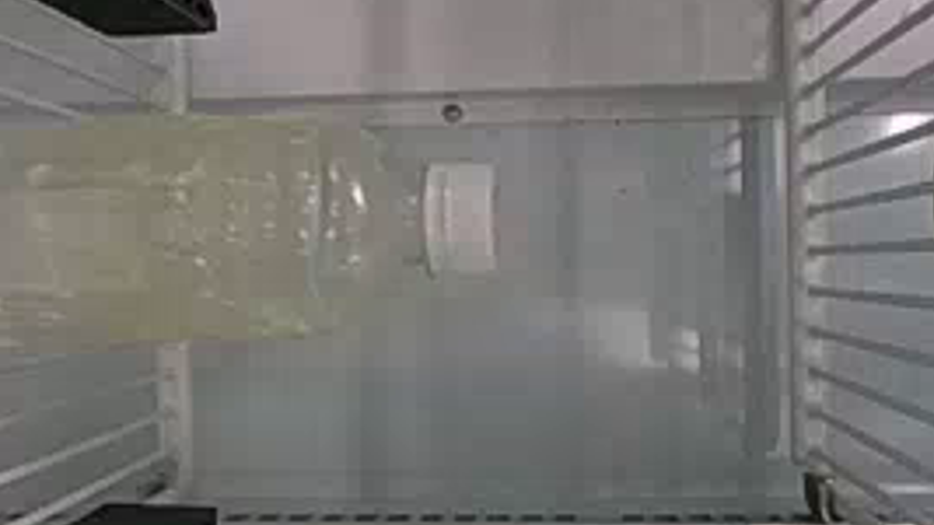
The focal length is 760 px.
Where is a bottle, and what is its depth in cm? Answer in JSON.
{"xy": [155, 225], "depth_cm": 19.0}
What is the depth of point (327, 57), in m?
0.34
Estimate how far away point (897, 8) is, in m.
0.33
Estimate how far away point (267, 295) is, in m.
0.20
